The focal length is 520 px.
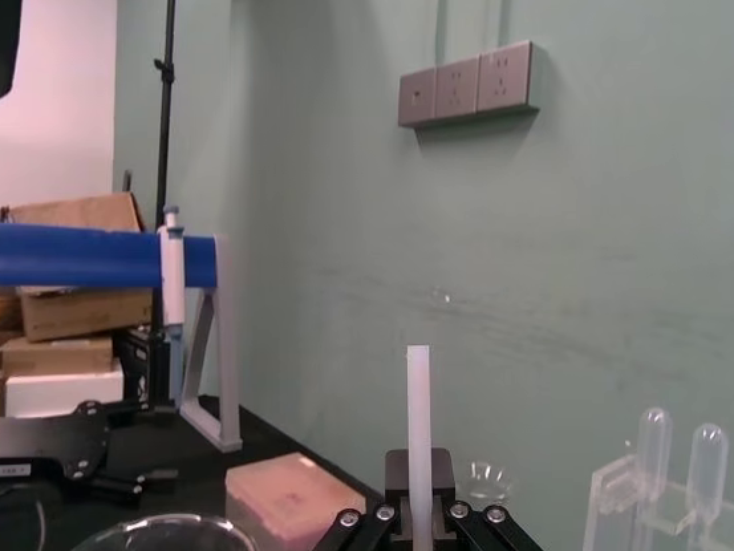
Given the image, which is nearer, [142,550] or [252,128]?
[142,550]

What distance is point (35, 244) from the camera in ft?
1.879

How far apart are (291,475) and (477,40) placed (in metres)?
0.699

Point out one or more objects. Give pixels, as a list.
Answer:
- rod [417,441]

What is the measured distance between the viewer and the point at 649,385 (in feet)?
2.043

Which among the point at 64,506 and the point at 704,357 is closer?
the point at 64,506

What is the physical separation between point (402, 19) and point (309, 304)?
2.035 feet

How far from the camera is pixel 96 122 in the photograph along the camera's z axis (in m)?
2.503

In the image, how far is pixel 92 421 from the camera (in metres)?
0.433

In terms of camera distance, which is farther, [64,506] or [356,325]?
[356,325]

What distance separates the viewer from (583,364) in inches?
27.16

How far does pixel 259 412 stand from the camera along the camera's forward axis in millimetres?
1382

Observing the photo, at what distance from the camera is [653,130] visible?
0.620 metres

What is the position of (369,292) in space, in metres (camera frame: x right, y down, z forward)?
(0.006, 0.034, 1.031)

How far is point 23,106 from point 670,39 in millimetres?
2593

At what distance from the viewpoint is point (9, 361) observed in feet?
5.311

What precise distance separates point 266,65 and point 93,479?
118.6 centimetres

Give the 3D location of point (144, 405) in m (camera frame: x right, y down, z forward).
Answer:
(-0.201, 0.118, 0.478)
